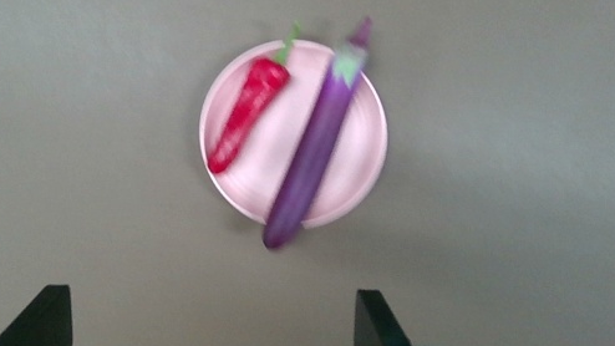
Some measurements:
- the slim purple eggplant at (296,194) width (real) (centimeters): 3
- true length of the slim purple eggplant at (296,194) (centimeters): 27
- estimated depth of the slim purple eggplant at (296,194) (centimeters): 49
